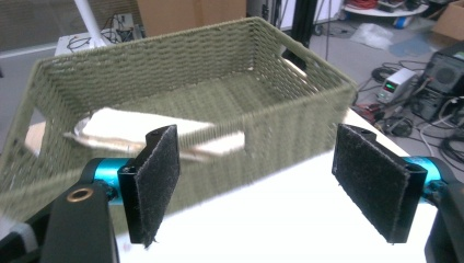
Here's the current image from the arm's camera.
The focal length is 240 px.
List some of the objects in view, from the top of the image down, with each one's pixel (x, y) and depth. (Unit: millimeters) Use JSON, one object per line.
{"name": "clear plastic bag", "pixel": [372, 35], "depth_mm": 2079}
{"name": "black cable", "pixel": [394, 66], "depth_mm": 1787}
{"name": "black speaker", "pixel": [445, 72], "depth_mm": 1166}
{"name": "black cable", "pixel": [380, 73], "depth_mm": 1681}
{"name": "green woven basket", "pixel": [246, 76], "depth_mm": 508}
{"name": "grey electronic device", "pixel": [395, 84], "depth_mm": 1338}
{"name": "black speaker", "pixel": [427, 104], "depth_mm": 1285}
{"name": "black cable", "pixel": [397, 126], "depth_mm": 1266}
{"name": "black cable", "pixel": [447, 144], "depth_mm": 1193}

